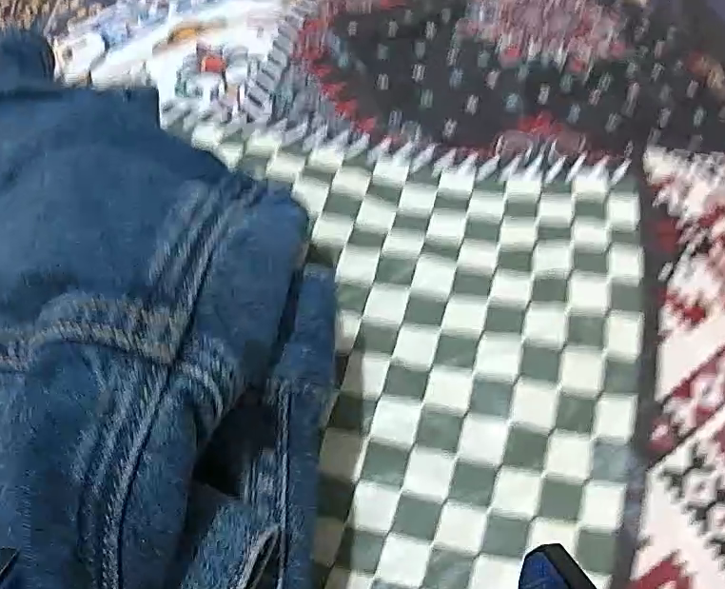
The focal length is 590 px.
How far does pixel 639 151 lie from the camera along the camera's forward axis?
246 millimetres

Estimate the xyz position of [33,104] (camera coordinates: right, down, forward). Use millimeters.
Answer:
(-121, -77, 189)

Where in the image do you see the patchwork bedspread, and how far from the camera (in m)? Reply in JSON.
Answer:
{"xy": [475, 349], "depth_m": 0.203}

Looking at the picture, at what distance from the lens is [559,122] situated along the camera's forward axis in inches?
10.38

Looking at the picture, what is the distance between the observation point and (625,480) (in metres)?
0.166

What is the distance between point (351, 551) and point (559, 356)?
0.316 ft

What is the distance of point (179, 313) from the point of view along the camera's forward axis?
138 mm

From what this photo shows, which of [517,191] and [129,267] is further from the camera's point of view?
[517,191]

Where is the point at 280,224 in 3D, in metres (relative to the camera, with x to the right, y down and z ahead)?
(-0.026, -0.023, 0.184)

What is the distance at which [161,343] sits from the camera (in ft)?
0.427

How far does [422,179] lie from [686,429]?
150mm

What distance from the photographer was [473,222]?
0.774 ft

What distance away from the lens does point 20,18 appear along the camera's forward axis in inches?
17.46

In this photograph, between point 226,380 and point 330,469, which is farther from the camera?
point 330,469

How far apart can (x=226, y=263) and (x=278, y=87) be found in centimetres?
16.2

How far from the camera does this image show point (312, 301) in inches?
7.26

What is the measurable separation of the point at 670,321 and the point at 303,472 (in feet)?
0.456

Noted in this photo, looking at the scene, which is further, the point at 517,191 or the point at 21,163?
the point at 517,191
